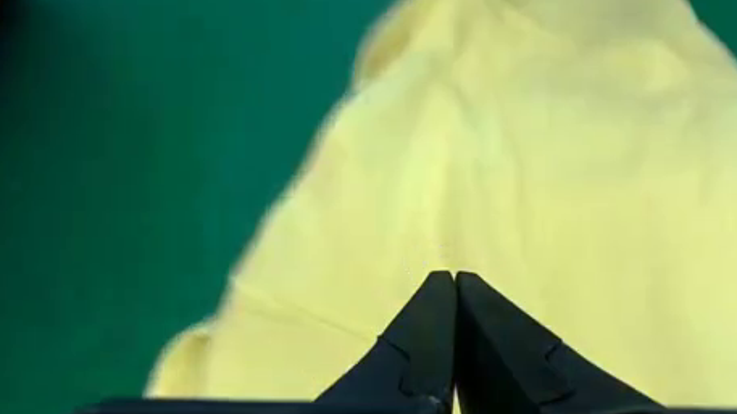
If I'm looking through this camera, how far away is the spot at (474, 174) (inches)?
~9 inches
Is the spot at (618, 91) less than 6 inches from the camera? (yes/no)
no
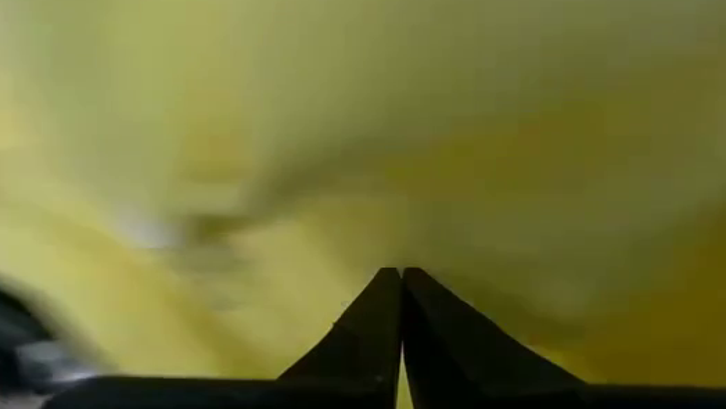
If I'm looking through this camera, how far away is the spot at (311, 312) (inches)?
~5 inches
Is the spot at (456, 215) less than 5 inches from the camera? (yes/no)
yes
